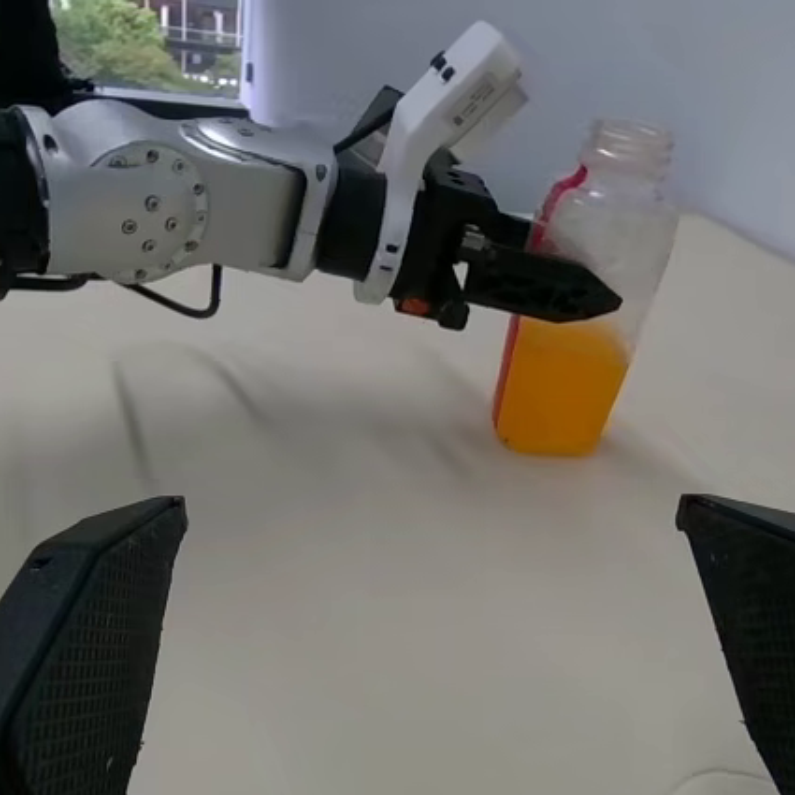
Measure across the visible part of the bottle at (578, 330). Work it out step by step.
Actual size ≈ 15.3 cm
Edges: (548, 453), (630, 123)
Size in the image = sqrt((630 - 548)^2 + (453 - 123)^2) = 340 px
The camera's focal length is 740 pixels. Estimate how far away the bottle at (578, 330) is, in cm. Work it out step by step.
Depth = focal length * actual size / size in the image = 740 * 15.3 / 340 = 33.3 cm
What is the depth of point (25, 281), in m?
0.28
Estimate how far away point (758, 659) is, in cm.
8.4
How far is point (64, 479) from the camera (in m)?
0.32
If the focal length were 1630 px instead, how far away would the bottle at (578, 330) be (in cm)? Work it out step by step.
Depth = focal length * actual size / size in the image = 1630 * 15.3 / 340 = 73.3 cm
